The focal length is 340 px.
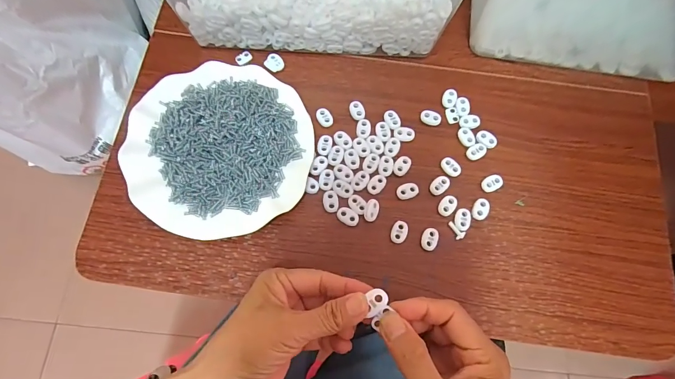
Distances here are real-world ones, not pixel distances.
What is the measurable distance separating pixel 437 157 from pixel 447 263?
4.44 inches

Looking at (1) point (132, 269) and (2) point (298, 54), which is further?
(2) point (298, 54)

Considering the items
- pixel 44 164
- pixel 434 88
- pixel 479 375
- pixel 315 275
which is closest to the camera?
pixel 479 375

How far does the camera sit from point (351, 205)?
0.35 m

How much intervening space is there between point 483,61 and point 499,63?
0.061 feet

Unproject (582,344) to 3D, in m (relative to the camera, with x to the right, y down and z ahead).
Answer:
(0.230, 0.145, 0.322)

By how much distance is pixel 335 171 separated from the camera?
360 millimetres

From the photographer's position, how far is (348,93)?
395 millimetres

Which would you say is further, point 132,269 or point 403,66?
point 403,66

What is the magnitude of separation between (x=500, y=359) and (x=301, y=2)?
0.37 m

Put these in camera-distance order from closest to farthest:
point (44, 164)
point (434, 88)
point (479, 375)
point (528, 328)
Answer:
point (479, 375), point (528, 328), point (434, 88), point (44, 164)

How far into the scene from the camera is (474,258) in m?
0.34

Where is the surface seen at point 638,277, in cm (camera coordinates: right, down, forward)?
(29.8, 8.7, 34.2)

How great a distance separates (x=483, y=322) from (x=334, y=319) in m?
0.17

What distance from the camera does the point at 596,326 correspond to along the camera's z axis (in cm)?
32.6

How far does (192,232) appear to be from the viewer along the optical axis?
0.32 metres

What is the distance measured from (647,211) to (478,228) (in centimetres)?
18.2

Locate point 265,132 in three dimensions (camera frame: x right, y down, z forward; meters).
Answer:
(-0.074, -0.058, 0.351)

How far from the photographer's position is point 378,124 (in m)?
0.38

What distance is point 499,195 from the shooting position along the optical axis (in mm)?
360

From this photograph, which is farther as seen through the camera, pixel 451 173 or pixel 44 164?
pixel 44 164

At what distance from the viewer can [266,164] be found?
0.34m

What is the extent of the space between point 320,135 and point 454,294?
8.29 inches
